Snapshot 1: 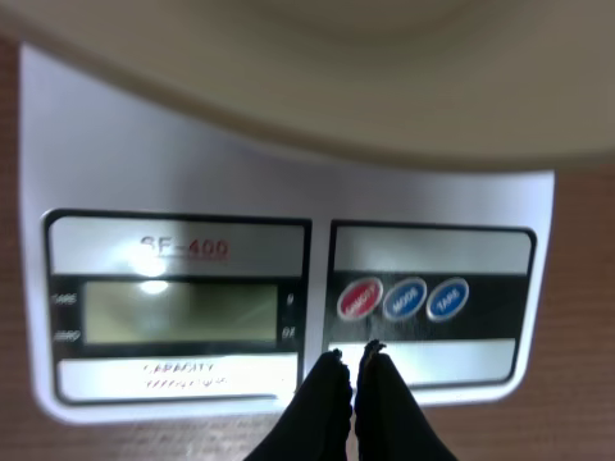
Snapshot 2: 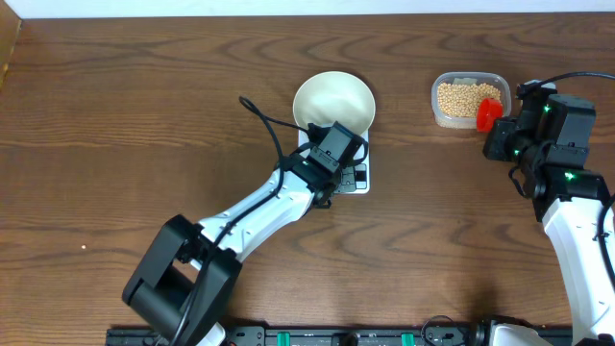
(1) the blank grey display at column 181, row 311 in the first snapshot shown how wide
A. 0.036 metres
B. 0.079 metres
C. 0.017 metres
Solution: C
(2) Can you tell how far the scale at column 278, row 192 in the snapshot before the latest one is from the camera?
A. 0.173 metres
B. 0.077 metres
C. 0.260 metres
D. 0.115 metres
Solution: D
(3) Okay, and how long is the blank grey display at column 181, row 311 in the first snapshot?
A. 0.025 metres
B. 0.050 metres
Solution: B
